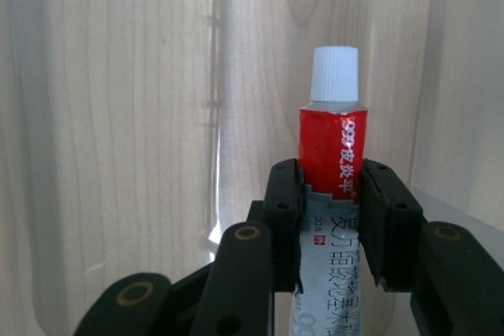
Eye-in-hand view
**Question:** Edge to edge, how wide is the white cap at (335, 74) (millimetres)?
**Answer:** Around 14 millimetres across.

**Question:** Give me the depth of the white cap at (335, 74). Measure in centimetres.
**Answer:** Roughly 9.1 centimetres from the viewpoint.

